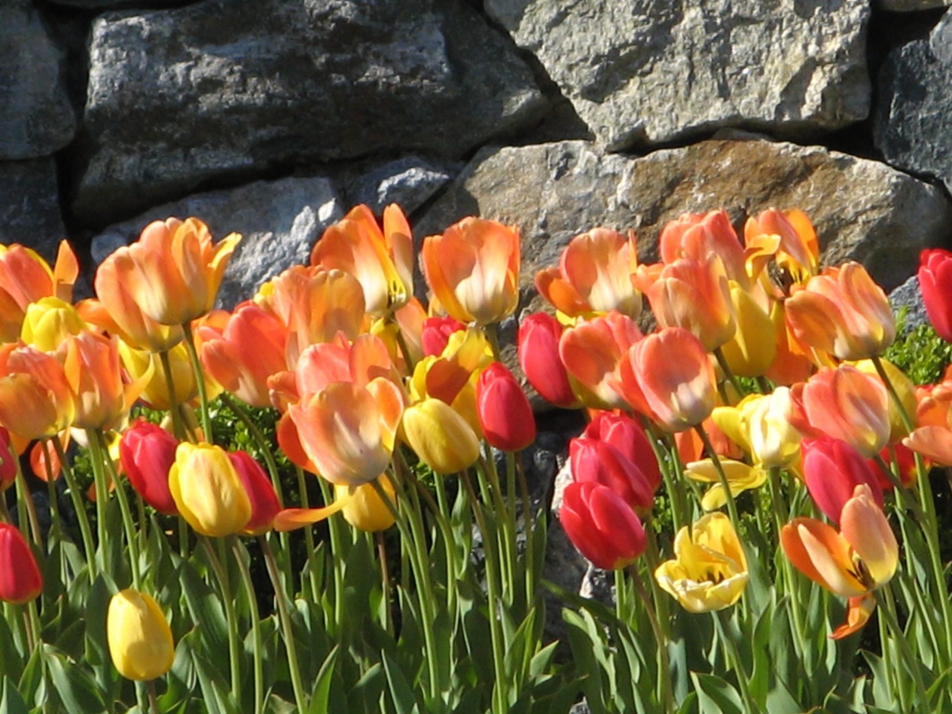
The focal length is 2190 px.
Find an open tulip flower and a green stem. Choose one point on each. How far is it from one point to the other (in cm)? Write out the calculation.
Open tulip flower: at (371, 255), depth: about 158.1 cm
Green stem: at (228, 616), depth: about 139.7 cm
Difference in the image plane: about 25.2 cm
Depth difference = 158.1 - 139.7 = 18.4 cm
Straight-line distance = sqrt(difference in the image plane^2 + depth difference^2) = sqrt(25.2^2 + 18.4^2) = 31.2 cm
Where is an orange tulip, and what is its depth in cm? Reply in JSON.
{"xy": [176, 269], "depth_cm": 148.0}
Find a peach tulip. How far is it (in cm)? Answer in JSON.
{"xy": [474, 269], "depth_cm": 156.7}
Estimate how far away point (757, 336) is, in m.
1.49
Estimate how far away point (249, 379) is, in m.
1.49
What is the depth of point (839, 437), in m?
1.34
